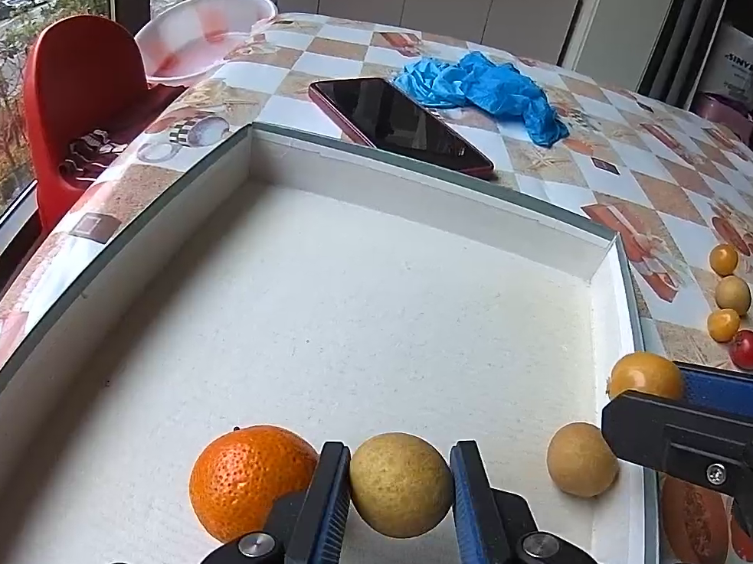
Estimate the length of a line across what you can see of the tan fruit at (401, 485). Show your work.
Actual size ≈ 2.6 cm
Endpoints: (401, 432), (401, 539)
Size in the image = 539 - 432 = 107 px
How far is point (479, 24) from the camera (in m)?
1.346
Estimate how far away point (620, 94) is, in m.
0.556
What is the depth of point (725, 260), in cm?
28.4
